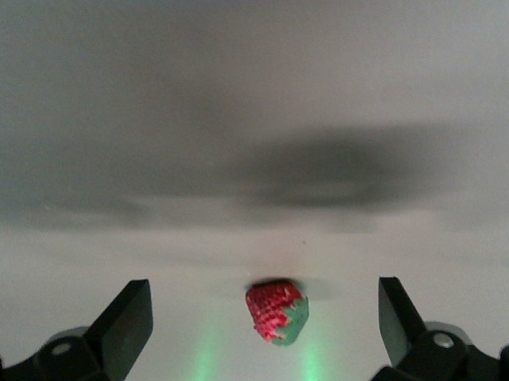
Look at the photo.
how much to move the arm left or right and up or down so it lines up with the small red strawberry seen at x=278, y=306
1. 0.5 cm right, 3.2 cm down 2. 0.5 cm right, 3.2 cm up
1
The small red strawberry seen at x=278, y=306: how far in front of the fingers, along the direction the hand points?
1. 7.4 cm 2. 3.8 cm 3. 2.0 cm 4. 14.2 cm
2
